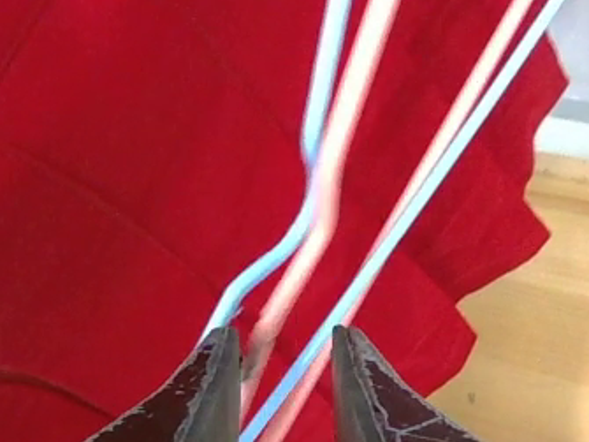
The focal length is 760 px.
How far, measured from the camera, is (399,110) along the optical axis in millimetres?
273

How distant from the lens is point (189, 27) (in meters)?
0.173

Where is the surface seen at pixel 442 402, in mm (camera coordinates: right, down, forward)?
(100, 122, 507)

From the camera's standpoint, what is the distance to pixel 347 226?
0.274 m

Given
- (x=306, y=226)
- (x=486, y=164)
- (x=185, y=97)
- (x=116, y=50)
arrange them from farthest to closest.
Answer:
(x=486, y=164) > (x=306, y=226) > (x=185, y=97) > (x=116, y=50)

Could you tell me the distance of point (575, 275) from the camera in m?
0.525

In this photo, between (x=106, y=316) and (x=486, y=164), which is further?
(x=486, y=164)

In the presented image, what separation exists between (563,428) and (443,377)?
125 millimetres

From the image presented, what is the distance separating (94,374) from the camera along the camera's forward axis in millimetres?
191

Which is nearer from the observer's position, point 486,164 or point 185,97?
point 185,97

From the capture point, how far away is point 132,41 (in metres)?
0.161

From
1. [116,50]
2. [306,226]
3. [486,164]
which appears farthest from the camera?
[486,164]

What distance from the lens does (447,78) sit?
11.39 inches

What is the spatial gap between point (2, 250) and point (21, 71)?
0.035 metres

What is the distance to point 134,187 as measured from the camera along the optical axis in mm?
179

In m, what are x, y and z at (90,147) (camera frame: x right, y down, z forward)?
(-0.043, -0.016, 0.162)

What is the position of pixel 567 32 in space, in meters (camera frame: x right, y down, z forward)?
(0.194, -0.134, 0.547)

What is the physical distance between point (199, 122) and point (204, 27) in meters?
0.024

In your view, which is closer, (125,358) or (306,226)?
(125,358)

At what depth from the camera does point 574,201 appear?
542 mm

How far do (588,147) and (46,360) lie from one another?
1.626 ft

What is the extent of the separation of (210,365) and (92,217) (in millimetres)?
67

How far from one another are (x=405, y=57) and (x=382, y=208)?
5.6 cm
